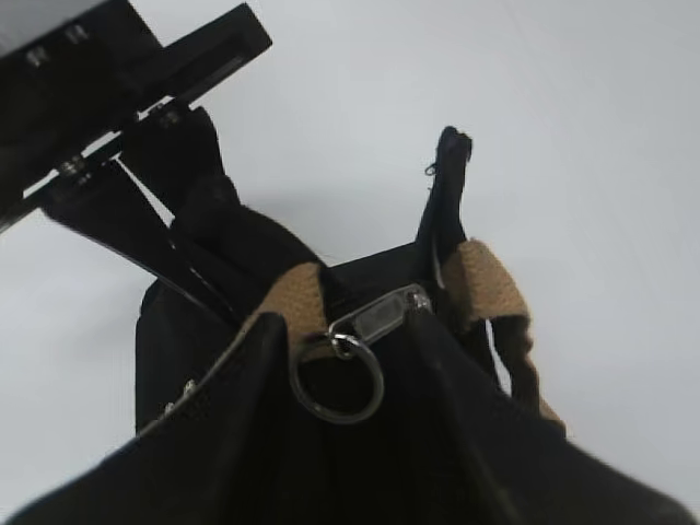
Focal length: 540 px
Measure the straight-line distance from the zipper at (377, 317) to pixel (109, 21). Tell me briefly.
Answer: Somewhere around 120 millimeters.
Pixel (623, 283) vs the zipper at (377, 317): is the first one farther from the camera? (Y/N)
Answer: Y
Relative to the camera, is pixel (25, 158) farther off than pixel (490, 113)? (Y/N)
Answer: N
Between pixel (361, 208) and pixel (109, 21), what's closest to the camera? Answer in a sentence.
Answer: I'd say pixel (109, 21).
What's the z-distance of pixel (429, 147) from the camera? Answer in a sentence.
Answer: I'd estimate 409 millimeters.
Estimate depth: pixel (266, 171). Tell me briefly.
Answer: Depth: 386 millimeters.
